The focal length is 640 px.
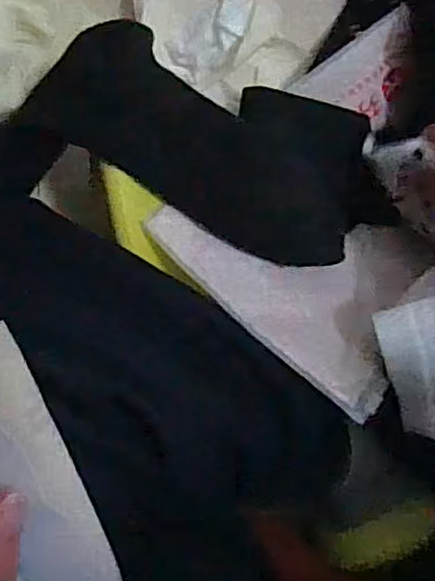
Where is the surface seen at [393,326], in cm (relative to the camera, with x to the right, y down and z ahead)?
(9.5, 1.7, 37.0)

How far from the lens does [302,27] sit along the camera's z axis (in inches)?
18.26

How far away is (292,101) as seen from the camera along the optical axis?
0.419 m

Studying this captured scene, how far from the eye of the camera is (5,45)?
1.319ft

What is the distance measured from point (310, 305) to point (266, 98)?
138 mm

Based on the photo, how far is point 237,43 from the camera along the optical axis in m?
0.410

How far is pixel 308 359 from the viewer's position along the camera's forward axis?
0.383 meters

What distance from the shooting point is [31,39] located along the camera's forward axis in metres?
0.412

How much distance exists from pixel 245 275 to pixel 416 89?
0.176 meters

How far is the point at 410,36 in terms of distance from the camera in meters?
0.422

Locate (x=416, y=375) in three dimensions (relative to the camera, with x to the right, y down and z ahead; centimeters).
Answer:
(10.7, 4.4, 37.2)

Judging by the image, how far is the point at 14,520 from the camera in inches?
8.77

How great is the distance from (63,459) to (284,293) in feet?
0.632

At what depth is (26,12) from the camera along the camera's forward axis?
1.332 ft

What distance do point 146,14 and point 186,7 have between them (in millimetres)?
29

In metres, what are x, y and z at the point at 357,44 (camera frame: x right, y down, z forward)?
(0.092, -0.163, 0.417)

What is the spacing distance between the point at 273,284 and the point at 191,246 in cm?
5.5
